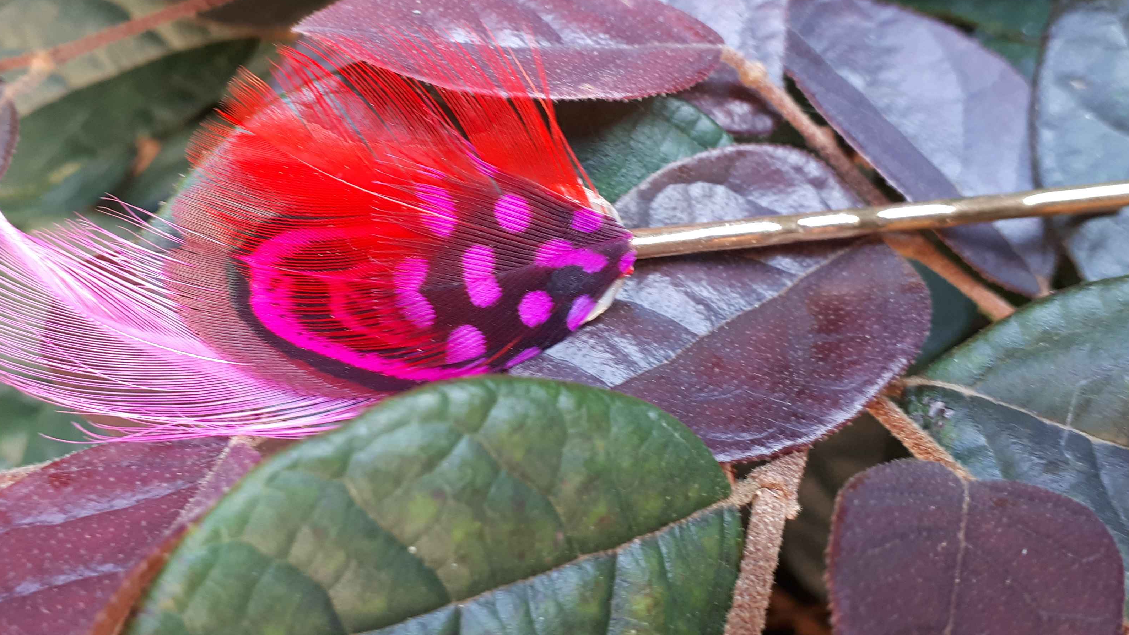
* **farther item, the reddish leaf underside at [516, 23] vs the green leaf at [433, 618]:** reddish leaf underside
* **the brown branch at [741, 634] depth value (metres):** 0.11
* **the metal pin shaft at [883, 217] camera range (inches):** 5
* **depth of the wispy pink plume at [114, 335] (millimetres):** 117
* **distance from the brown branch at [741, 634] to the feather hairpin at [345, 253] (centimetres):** 5
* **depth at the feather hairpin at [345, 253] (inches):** 5
